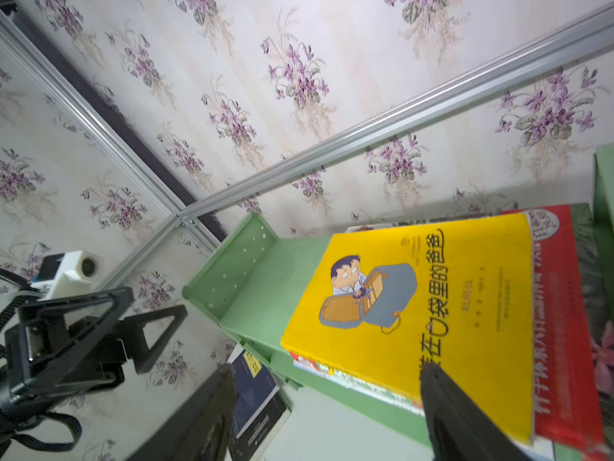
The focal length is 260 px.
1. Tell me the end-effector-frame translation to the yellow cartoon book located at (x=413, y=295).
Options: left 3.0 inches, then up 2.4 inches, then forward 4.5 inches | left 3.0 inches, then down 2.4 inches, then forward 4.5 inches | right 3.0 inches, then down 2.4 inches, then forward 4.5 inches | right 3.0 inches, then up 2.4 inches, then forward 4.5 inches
right 3.0 inches, then down 2.4 inches, then forward 4.5 inches
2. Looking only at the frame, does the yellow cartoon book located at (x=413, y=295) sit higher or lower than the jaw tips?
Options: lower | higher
higher
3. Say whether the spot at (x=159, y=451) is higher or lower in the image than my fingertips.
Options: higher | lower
lower
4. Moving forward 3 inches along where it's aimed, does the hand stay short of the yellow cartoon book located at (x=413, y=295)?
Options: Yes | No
Yes
